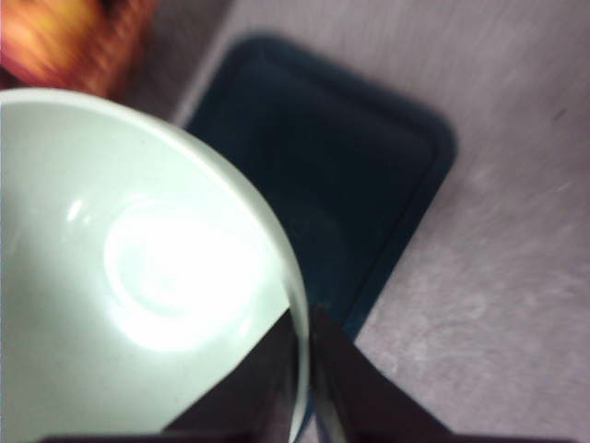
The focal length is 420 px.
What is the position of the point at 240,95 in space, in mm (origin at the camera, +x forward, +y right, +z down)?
(263, -40, -78)

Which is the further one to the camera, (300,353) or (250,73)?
(250,73)

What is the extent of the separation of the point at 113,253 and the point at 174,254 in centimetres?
2.3

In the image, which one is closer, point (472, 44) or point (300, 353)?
point (300, 353)

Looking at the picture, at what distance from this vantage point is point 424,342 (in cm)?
24.6

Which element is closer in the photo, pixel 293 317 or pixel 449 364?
pixel 293 317

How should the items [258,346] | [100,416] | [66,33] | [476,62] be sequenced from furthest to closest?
[476,62] > [66,33] > [100,416] > [258,346]

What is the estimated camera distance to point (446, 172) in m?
0.24

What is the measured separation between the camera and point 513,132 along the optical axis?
24.4cm

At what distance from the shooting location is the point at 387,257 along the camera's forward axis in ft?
0.81

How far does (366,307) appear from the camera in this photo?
24.8cm

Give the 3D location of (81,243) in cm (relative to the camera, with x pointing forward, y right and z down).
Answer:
(15.4, -8.1, 0.8)

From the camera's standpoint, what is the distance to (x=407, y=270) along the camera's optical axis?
0.25m

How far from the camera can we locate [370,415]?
0.07 metres

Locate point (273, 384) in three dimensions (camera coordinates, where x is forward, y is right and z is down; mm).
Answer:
(81, -6, 32)

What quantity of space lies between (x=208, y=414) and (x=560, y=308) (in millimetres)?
233

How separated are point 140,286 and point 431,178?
0.17 metres

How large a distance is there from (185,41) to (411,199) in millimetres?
176

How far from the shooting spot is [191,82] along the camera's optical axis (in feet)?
0.89

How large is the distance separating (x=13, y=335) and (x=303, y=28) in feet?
0.73

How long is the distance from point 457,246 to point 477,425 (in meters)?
0.10

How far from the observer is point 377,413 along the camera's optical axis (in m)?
0.07

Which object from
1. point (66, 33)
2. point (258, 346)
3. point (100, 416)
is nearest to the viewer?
point (258, 346)
